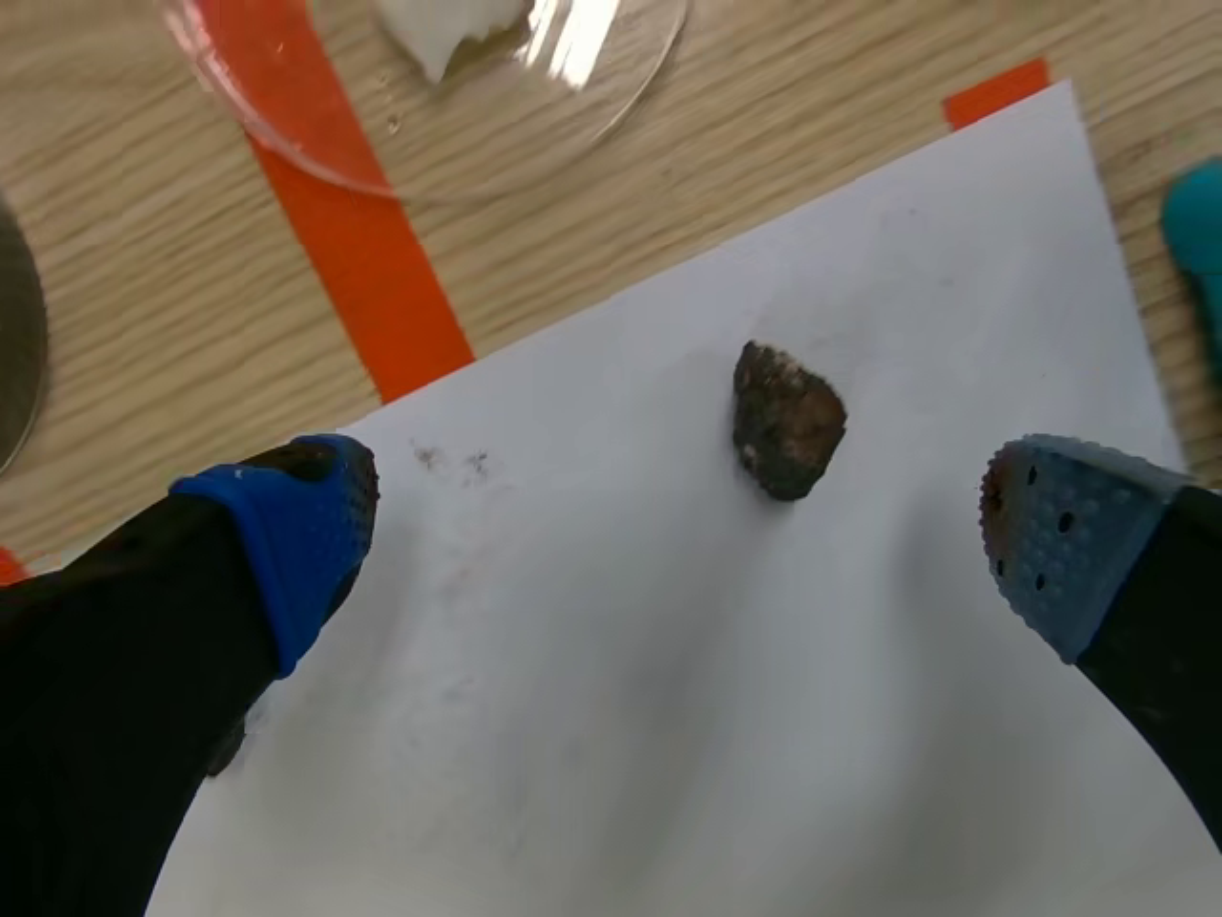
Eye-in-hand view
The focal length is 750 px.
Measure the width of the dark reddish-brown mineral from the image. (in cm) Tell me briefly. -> Maybe 1.9 cm.
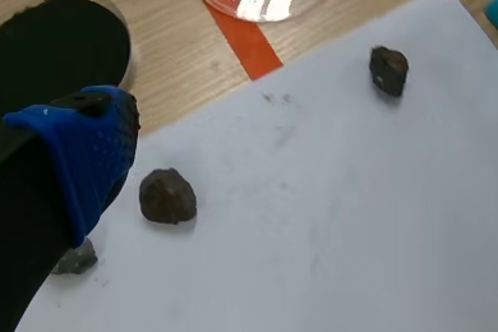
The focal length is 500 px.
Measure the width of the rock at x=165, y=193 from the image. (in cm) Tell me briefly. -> Maybe 2.5 cm.
